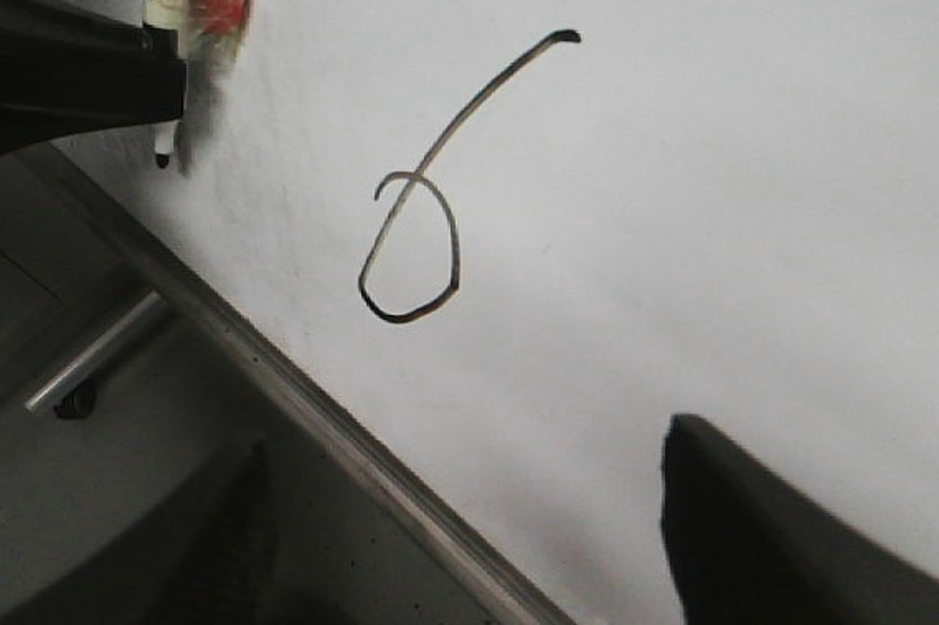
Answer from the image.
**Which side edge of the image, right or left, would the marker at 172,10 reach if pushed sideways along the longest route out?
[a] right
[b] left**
a

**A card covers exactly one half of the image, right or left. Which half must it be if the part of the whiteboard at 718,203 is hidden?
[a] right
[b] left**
a

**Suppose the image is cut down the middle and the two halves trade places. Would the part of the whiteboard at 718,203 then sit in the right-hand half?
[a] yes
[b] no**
b

